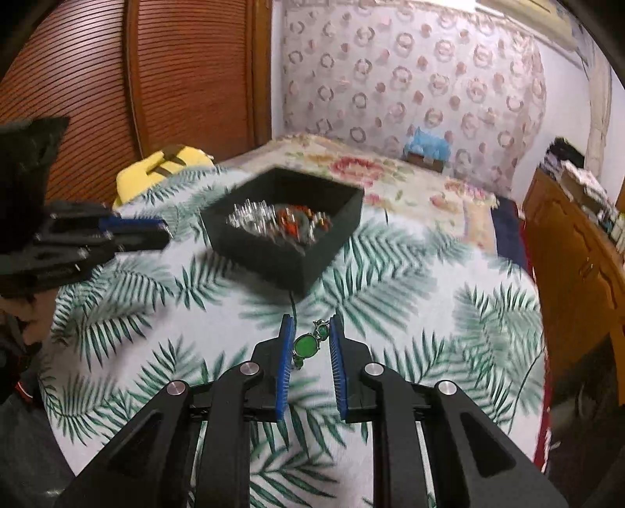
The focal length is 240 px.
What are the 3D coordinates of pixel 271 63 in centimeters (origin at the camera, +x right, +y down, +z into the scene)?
(-37.7, -187.1, 164.7)

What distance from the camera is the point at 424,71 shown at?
1.267 meters

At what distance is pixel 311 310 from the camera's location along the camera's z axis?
21.0cm

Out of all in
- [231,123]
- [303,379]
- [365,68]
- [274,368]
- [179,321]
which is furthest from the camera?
[365,68]

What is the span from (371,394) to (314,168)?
1.155 meters

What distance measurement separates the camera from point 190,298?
214mm

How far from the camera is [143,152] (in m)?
0.713

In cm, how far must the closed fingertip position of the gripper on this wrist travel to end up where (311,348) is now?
1.0

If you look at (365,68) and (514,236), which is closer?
(514,236)

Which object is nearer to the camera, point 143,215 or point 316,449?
point 316,449

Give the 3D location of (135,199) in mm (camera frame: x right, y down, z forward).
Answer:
(-346, -125, 367)

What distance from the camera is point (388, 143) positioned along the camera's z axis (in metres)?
1.818

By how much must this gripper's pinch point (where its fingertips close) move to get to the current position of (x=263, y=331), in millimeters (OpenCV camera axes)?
(-41, 21, 64)

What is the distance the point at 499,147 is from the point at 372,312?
6.760 ft

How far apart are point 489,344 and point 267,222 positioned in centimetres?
26.6

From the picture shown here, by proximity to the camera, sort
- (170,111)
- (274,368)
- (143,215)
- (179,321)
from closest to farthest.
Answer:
(274,368)
(179,321)
(143,215)
(170,111)

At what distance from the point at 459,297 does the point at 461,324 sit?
0.115ft

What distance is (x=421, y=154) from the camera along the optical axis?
159.8 cm

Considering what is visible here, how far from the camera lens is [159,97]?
2.122ft

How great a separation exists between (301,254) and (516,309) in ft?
0.835

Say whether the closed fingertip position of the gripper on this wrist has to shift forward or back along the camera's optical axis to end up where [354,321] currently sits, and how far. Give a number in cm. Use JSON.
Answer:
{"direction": "forward", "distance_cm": 7.3}

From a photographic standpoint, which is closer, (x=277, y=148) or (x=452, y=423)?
(x=452, y=423)

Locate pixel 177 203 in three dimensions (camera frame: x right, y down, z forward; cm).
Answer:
(-22.1, -9.9, 34.4)

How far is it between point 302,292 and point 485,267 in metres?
0.231

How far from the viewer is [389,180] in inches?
41.52

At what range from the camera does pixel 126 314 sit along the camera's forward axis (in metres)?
0.193

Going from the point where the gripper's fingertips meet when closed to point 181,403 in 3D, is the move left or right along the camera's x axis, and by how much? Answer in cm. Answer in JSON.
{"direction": "left", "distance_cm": 4.1}
